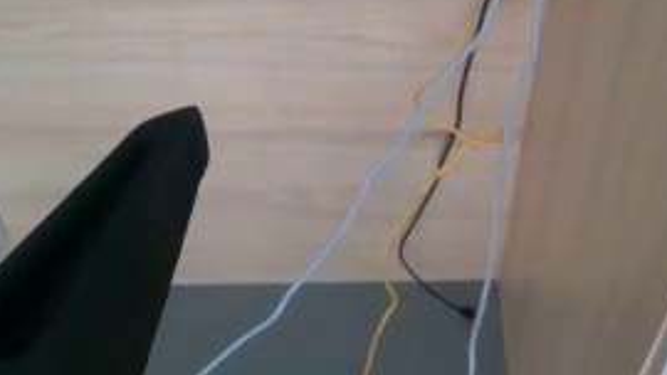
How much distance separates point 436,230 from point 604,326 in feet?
1.774

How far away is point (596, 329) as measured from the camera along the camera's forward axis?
666 mm

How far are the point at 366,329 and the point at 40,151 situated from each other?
1.651ft

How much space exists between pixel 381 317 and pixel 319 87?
0.394 meters

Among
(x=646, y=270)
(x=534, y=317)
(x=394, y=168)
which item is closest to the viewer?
(x=646, y=270)

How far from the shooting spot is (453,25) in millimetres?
909

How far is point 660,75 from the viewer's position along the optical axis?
500 millimetres

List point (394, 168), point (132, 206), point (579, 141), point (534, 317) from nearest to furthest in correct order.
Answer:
point (132, 206) → point (579, 141) → point (534, 317) → point (394, 168)

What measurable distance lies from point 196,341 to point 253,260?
0.141 metres

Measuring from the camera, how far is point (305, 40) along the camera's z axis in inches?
37.35

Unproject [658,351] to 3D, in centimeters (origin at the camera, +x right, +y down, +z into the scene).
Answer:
(21.5, 11.1, 51.8)

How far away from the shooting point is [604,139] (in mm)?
635

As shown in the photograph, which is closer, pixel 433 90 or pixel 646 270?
pixel 646 270

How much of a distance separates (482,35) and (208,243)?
547 mm

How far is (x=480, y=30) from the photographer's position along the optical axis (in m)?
0.897

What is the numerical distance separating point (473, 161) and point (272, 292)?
0.393 metres

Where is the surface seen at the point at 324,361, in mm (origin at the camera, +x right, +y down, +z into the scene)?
(-9, 252, 1191)

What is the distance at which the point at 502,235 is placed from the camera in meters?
1.158

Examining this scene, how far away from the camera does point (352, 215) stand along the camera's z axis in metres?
1.170

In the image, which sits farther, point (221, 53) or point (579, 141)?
point (221, 53)

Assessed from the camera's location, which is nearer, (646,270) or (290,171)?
(646,270)

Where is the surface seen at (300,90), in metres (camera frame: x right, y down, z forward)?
(-0.038, -0.117, 1.004)

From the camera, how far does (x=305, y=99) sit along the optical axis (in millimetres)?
1017
